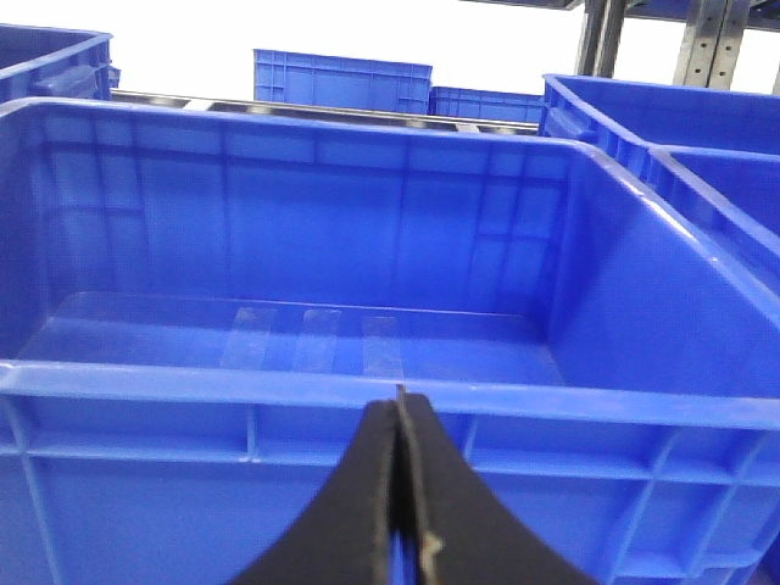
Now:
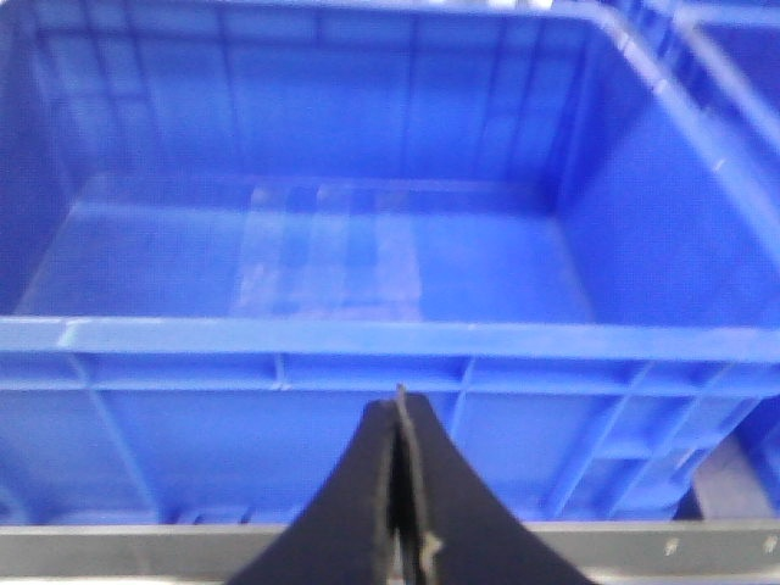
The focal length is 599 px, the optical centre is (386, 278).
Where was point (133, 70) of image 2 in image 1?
[131, 186]
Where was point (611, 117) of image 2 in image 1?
[598, 235]
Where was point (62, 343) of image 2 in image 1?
[2, 383]
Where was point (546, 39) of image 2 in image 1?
[531, 166]
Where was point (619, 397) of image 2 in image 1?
[642, 485]
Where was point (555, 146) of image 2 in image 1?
[543, 273]
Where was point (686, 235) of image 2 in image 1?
[690, 335]
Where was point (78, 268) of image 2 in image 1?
hidden
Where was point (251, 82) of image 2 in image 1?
[246, 200]
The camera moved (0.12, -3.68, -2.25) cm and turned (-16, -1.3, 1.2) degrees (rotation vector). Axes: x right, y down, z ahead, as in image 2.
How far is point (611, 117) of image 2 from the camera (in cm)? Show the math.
Match in image 1: (598, 235)
Lens distortion: small
Corrected for the turn = (598, 235) rotated by (16, 1.3, -1.2) degrees = (625, 52)
Parallax in y = 52 - 117 = -65 px
Pixels from centre = 52 - 278 = -226 px
Depth = (focal length * move down - pixels from centre * move ahead) / parallax = (599 * (-3.68) - (-226) * (-2.25)) / (-65) = (-2204.32 - 508.5) / (-65) = -2712.82 / (-65) = 41.7 cm
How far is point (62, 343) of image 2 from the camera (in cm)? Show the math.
Match in image 1: (2, 383)
Lens distortion: small
Corrected for the turn = (2, 383) rotated by (16, 1.3, -1.2) degrees = (26, 222)
Parallax in y = 222 - 343 = -121 px
Pixels from centre = 222 - 278 = -56 px
Depth = (focal length * move down - pixels from centre * move ahead) / parallax = (599 * (-3.68) - (-56) * (-2.25)) / (-121) = (-2204.32 - 126) / (-121) = -2330.32 / (-121) = 19.3 cm
